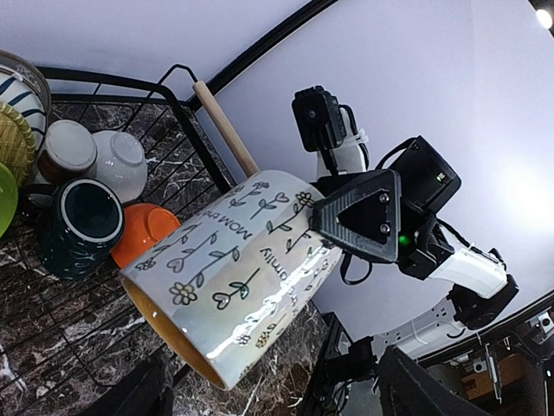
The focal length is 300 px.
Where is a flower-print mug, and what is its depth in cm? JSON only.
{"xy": [220, 286], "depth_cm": 12.7}
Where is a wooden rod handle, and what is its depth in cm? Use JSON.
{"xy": [216, 113], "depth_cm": 37.9}
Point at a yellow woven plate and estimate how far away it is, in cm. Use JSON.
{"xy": [16, 136], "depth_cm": 18.8}
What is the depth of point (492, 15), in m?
0.479
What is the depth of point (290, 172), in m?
0.775
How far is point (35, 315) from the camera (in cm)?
23.5
